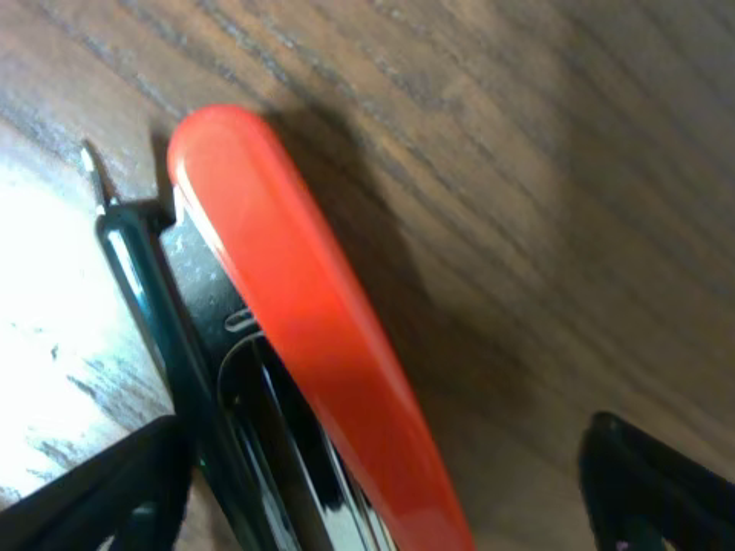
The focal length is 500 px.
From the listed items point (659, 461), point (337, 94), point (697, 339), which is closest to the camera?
point (659, 461)

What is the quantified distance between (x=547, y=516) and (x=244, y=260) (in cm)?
9.4

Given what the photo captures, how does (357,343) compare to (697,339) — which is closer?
(357,343)

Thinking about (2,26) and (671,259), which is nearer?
(2,26)

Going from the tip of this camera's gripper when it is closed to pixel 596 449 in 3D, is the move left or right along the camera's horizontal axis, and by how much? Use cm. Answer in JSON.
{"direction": "right", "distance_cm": 3.8}

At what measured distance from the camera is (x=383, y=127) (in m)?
0.095

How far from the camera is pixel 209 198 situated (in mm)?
74

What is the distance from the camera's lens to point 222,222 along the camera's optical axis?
7.5 cm

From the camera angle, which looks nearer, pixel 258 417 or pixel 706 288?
pixel 258 417

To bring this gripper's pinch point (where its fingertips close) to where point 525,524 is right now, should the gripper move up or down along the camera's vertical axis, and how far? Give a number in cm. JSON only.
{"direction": "down", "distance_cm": 2.4}

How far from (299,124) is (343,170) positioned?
1.2cm

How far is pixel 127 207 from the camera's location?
77 mm

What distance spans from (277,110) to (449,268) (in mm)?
45

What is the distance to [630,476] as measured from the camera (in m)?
0.072

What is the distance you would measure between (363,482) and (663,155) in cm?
9.1

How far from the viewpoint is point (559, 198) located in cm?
10.3

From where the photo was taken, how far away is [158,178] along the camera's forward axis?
92 millimetres

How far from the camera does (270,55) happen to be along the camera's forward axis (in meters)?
0.090

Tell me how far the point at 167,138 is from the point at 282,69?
24 millimetres

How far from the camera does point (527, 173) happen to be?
101 millimetres

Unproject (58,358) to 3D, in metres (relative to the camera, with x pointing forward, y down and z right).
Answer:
(0.095, 0.016, -0.058)

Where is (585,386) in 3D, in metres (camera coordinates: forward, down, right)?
(0.111, 0.025, 0.050)

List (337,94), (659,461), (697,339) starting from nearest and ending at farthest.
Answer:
1. (659,461)
2. (337,94)
3. (697,339)

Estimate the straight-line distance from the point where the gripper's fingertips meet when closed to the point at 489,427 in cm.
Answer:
2.9

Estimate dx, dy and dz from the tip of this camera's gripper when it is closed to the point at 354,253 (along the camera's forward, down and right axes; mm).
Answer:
(4, -39, -4)

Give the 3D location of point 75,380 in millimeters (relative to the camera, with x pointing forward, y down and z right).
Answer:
(96, 20, -56)
